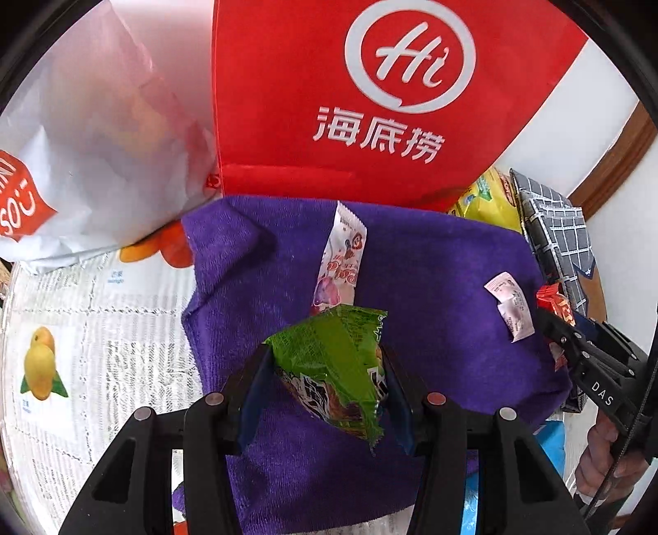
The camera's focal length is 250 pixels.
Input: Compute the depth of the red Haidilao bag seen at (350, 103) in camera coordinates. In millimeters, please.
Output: 126 millimeters
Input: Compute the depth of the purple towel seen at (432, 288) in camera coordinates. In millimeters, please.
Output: 206 millimeters
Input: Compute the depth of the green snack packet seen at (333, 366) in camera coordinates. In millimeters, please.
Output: 95 millimeters
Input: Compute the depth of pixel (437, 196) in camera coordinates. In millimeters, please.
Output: 205 millimeters
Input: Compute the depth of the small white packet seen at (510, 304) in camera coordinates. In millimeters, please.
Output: 205 millimeters
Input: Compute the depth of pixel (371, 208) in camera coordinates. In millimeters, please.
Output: 188 millimeters
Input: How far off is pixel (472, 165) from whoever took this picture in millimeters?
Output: 170 millimeters
